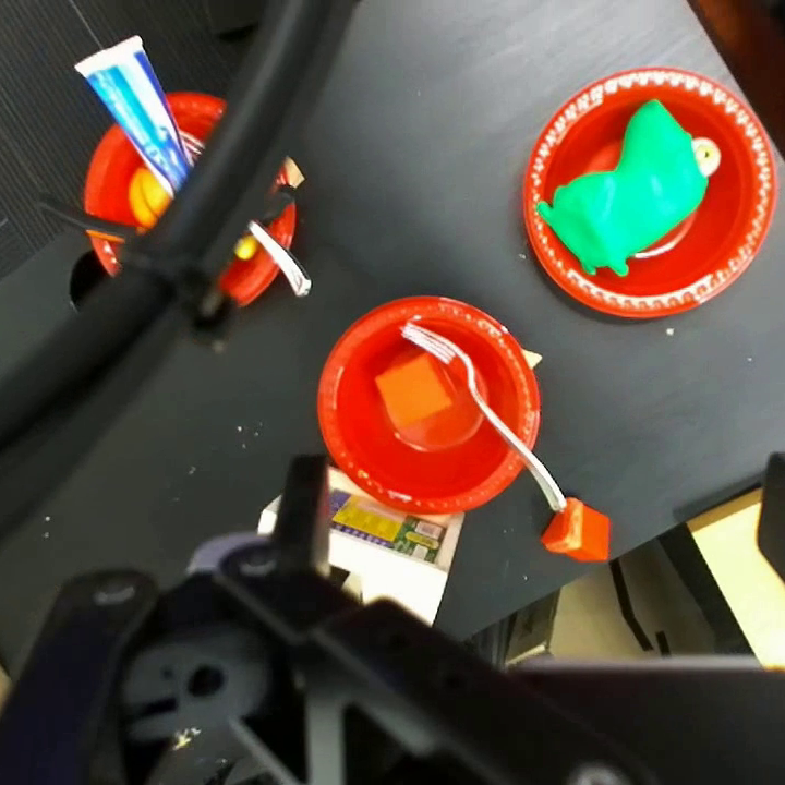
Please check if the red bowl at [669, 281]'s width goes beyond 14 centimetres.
Yes
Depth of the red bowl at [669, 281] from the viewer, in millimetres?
616 millimetres
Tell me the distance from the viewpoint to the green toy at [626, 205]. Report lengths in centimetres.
58 centimetres
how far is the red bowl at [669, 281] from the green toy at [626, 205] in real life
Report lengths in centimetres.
8 centimetres
